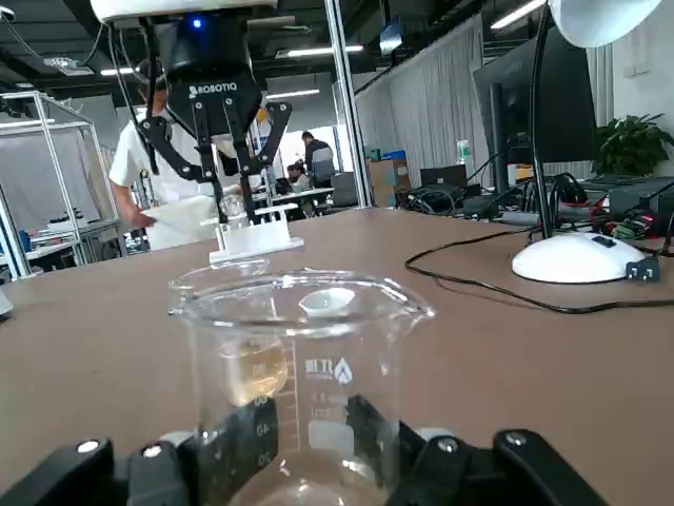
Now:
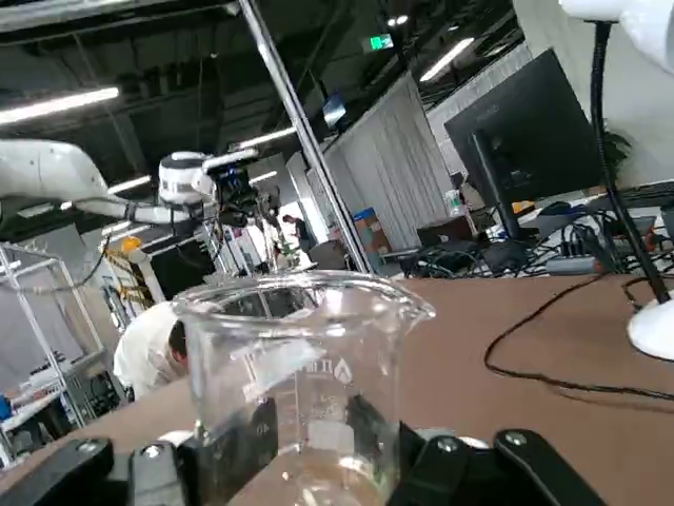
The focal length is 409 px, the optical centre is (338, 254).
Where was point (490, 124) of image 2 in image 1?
[509, 81]
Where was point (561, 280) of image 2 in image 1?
[504, 227]
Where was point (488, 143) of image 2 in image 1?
[501, 98]
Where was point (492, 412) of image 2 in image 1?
hidden
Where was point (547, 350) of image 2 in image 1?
[454, 263]
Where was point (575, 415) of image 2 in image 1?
[438, 296]
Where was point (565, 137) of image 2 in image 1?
[568, 107]
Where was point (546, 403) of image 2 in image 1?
[426, 289]
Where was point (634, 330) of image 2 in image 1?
[516, 257]
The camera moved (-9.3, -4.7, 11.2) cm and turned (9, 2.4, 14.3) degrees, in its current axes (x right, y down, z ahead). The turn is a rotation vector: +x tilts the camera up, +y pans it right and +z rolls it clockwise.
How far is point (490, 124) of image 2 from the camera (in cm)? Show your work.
Match in image 1: (509, 81)
Lens distortion: small
Corrected for the turn = (509, 81) rotated by (-9, -2.4, -14.3) degrees = (444, 122)
Parallax in x = 444 - 490 = -46 px
Pixels from centre = 444 - 338 = 106 px
Depth = (focal length * move right - pixels from centre * move ahead) / parallax = (409 * (-9.3) - 106 * 11.2) / (-46) = (-3803.7 - 1187.2) / (-46) = -4990.9 / (-46) = 108.5 cm
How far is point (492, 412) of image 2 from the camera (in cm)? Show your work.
Match in image 1: hidden, so can't triangulate
Depth by eye ≈ 41.0 cm
